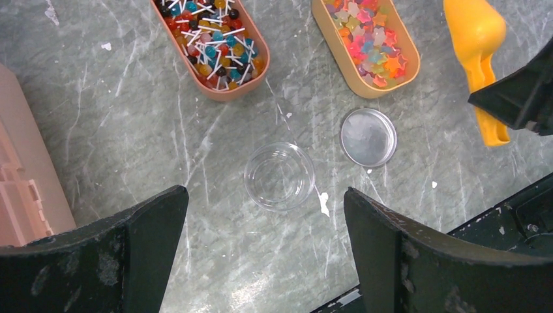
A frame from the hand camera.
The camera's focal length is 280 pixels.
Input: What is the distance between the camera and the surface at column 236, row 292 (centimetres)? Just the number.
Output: 35.9
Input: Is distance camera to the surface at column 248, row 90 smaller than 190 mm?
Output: No.
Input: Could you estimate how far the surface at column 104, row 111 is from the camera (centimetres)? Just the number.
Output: 36.0
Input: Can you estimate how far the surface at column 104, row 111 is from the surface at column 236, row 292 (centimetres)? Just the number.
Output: 28.8
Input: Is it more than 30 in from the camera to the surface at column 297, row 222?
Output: No.
